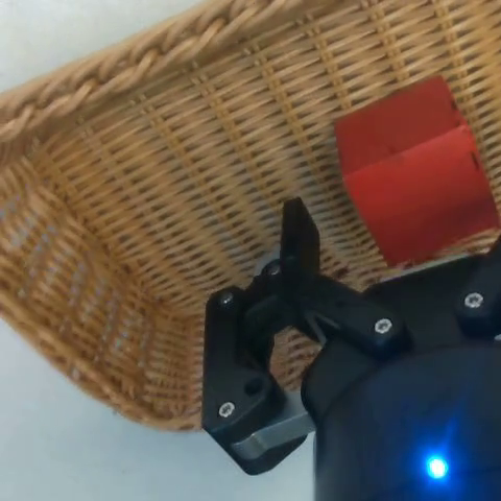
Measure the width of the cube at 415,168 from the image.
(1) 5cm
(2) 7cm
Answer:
(1)
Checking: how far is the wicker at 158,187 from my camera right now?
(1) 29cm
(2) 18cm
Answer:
(1)
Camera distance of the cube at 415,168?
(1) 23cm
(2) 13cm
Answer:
(1)
